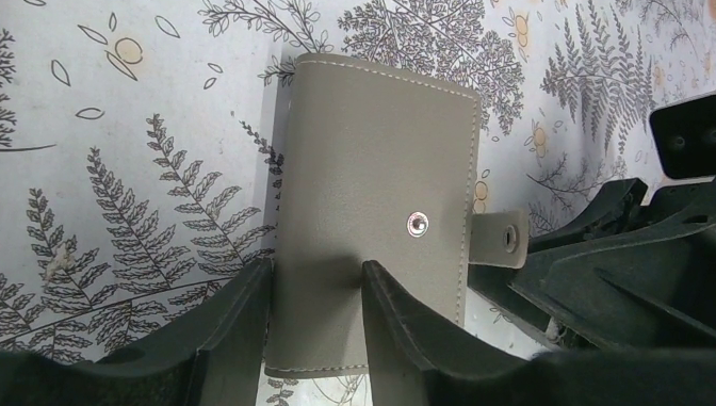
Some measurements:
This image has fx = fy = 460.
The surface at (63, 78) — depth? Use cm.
11.4 cm
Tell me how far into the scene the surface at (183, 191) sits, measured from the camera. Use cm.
13.3 cm
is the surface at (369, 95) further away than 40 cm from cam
no
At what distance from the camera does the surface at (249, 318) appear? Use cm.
10.7 cm
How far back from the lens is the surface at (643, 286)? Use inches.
7.4 in
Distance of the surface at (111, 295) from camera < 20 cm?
yes
